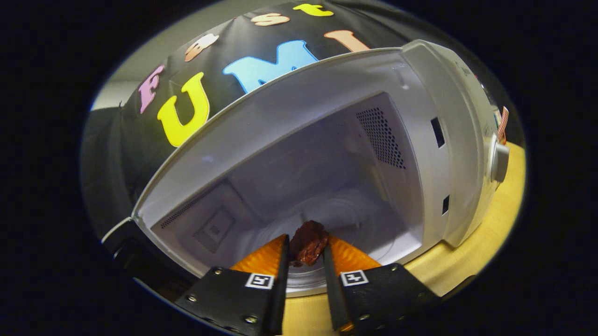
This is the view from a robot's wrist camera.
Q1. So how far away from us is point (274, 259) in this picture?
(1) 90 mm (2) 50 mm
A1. (1) 90 mm

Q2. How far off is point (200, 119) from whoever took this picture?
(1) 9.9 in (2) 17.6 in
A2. (2) 17.6 in

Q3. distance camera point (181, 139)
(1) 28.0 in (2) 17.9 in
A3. (2) 17.9 in

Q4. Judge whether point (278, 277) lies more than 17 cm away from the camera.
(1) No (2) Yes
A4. (1) No

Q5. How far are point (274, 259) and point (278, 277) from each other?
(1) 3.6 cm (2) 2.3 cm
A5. (2) 2.3 cm

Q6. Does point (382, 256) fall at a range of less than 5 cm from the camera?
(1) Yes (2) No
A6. (2) No

